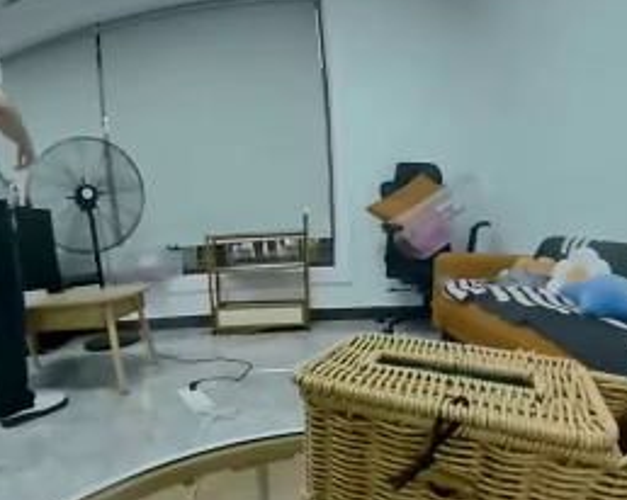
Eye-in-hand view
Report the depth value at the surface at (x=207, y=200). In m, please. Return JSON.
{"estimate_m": 2.836}
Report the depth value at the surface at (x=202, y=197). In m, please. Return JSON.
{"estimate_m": 2.833}
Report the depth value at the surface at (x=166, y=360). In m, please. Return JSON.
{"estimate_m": 1.929}
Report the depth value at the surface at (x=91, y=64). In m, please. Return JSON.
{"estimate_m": 2.760}
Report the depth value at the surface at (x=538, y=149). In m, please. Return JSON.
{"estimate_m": 2.153}
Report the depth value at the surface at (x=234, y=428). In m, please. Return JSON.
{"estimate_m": 1.158}
